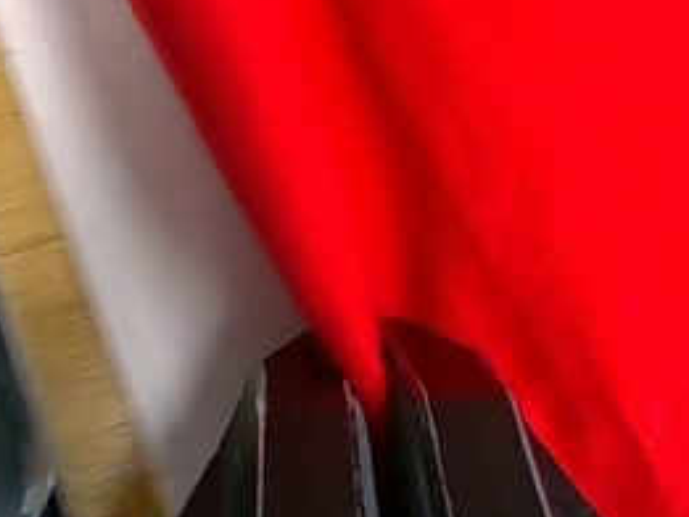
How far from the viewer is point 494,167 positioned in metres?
0.102

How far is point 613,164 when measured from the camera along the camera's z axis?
10.7 centimetres

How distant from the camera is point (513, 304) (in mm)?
99

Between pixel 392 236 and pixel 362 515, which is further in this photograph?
pixel 392 236

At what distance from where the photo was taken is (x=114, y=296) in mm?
106

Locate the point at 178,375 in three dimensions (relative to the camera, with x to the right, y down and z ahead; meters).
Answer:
(-0.017, 0.012, 0.104)

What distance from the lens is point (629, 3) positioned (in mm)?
116

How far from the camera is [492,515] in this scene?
0.068 metres

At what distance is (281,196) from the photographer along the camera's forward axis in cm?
9.7

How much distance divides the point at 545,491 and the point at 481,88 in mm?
49

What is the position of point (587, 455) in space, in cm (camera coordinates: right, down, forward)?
(2.2, 1.8, 9.4)

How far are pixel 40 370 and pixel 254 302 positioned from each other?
24 mm

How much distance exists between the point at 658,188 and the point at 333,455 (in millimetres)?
53

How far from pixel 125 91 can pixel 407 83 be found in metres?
0.031

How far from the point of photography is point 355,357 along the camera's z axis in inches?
3.28

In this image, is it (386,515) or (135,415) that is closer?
(386,515)

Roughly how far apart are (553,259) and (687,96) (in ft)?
0.091

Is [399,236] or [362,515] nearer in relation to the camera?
[362,515]

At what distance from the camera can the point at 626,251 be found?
0.104 m

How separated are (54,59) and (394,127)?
0.039 meters

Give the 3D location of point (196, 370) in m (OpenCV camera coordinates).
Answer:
(-0.015, 0.011, 0.104)
